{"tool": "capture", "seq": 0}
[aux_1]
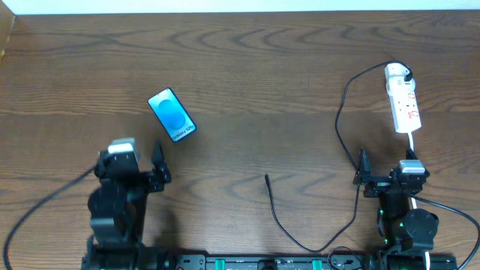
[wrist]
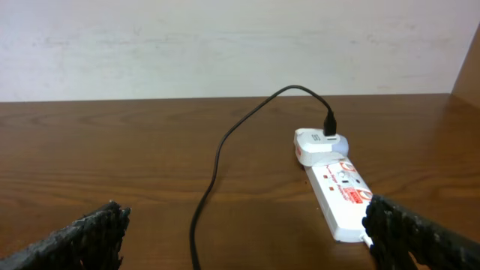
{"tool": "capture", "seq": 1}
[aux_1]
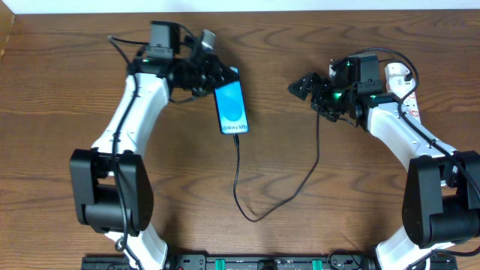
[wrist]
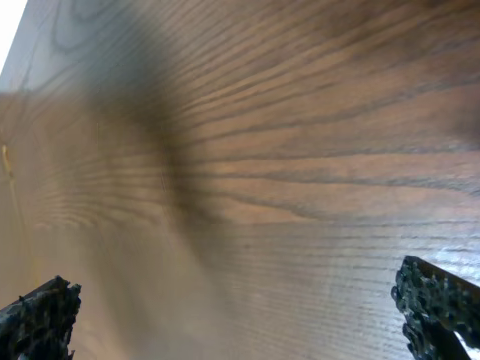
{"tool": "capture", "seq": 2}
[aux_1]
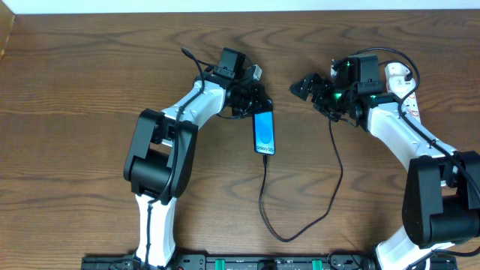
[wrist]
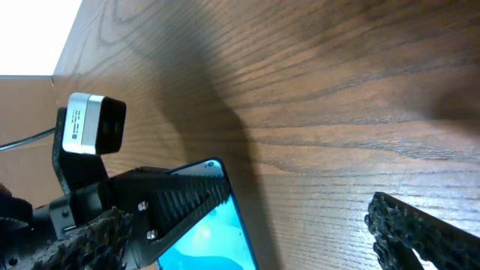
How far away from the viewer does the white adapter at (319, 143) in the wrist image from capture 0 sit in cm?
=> About 33.8 cm
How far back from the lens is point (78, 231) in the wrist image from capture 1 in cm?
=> About 48.4 cm
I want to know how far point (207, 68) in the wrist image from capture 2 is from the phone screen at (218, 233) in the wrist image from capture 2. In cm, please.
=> About 14.9 cm
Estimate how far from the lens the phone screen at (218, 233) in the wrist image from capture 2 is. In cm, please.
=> About 19.6 cm
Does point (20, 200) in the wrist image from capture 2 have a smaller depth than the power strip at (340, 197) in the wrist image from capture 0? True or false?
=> True
